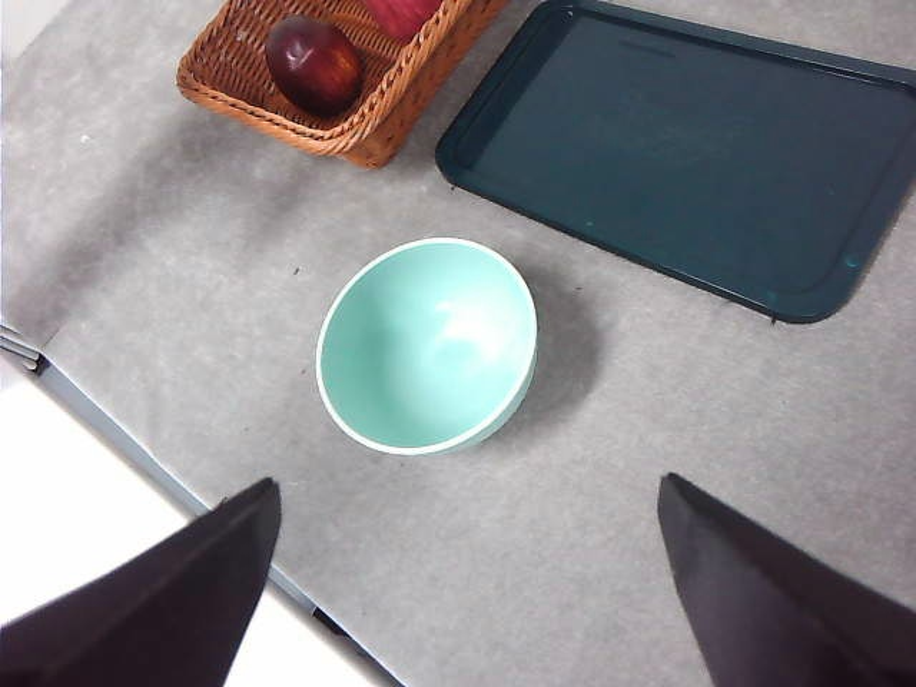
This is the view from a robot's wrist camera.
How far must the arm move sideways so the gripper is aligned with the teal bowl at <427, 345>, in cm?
left: 2.6cm
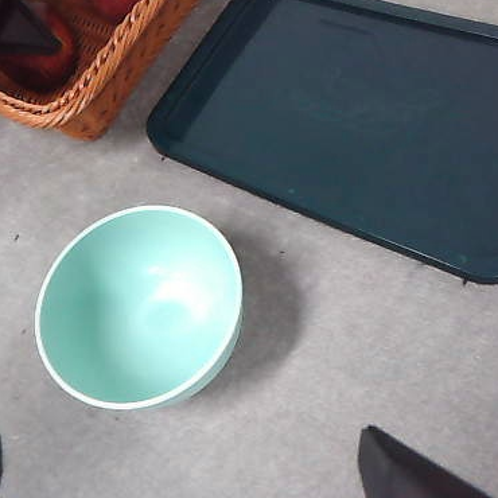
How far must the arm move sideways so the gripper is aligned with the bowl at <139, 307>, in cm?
left: 2.7cm
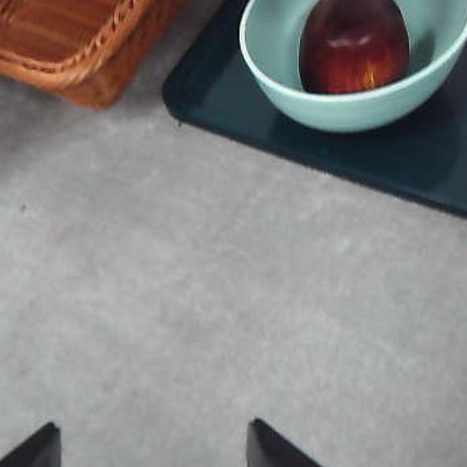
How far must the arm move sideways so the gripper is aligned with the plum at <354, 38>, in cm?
right: 10.5cm
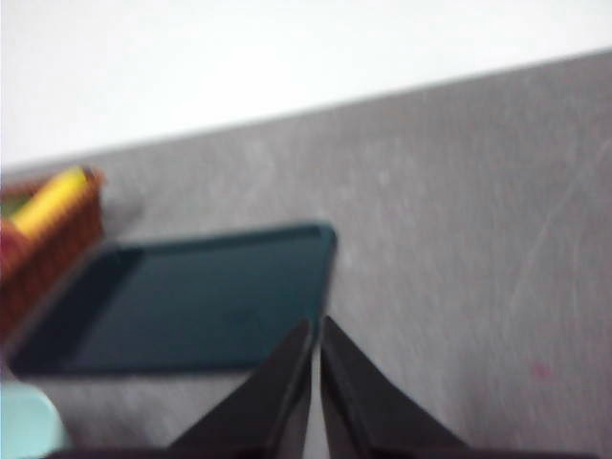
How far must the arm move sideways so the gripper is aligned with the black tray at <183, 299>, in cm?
left: 11.2cm
